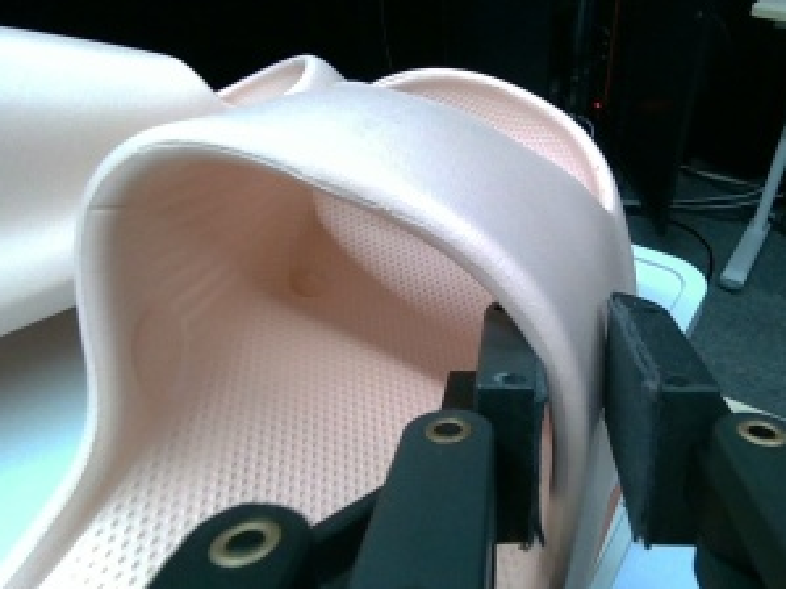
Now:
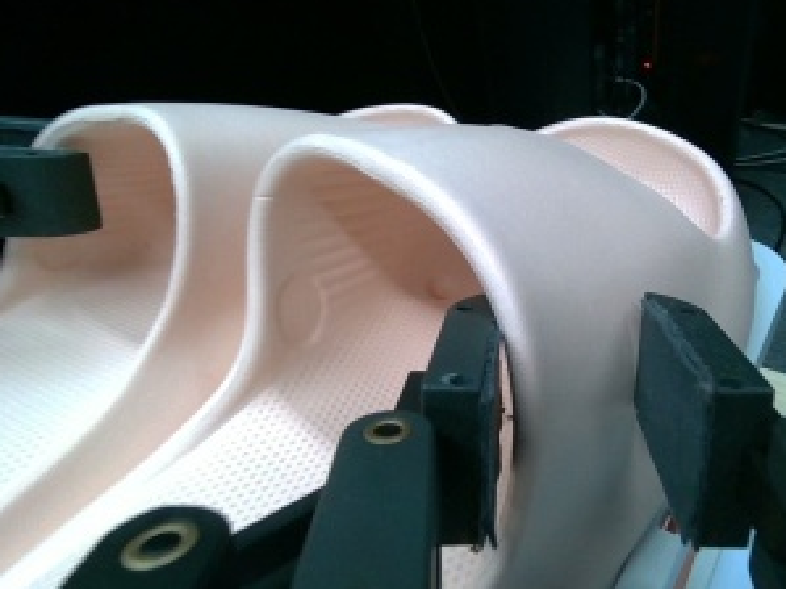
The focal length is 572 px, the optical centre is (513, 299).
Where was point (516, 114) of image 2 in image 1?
hidden
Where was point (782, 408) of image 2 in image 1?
hidden
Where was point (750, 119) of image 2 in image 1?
[688, 167]
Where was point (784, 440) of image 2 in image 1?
on the gripper
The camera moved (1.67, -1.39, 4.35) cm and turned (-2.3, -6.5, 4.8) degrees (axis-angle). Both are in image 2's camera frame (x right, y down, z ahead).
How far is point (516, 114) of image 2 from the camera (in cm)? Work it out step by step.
In image 1: hidden, so can't triangulate
Depth ≈ 165.2 cm
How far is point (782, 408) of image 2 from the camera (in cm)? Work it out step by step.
In image 1: hidden, so can't triangulate
Depth ≈ 37.8 cm
